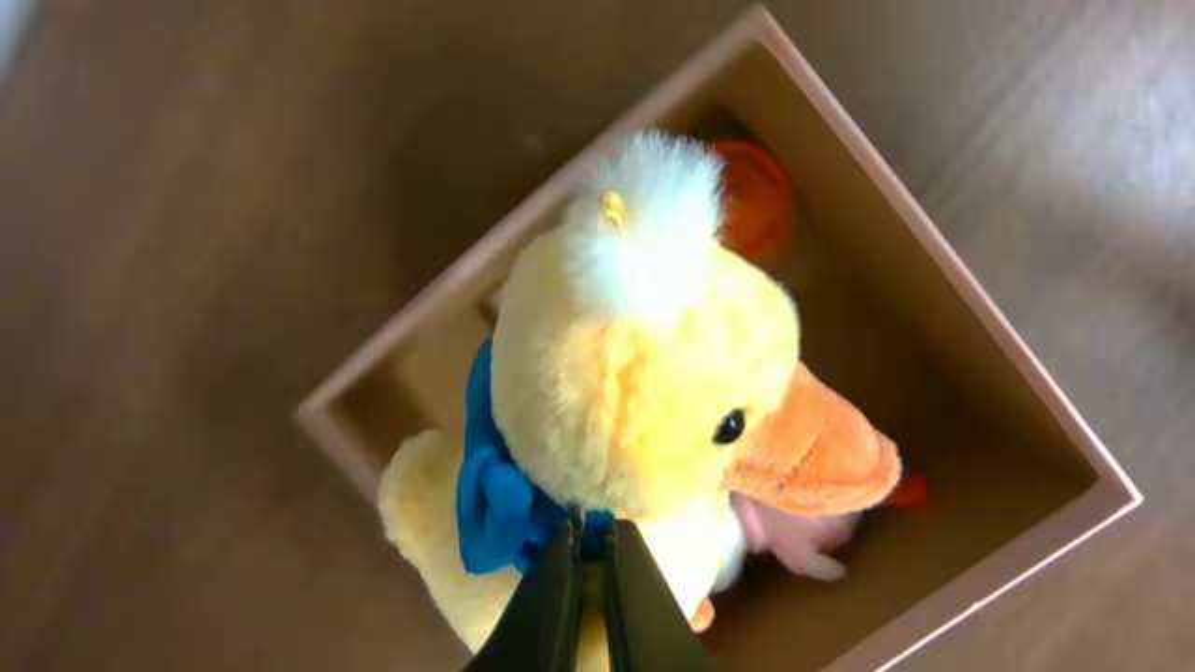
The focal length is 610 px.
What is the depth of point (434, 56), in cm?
27.7
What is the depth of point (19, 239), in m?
0.30
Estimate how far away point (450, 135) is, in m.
0.28
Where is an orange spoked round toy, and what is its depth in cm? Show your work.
Location: (757, 189)
Edge pixels: (751, 142), (762, 258)
Size in the image = sqrt((762 - 751)^2 + (258 - 142)^2) = 117 px
True size: about 4.9 cm
Depth = focal length * true size / size in the image = 610 * 4.9 / 117 = 25.5 cm
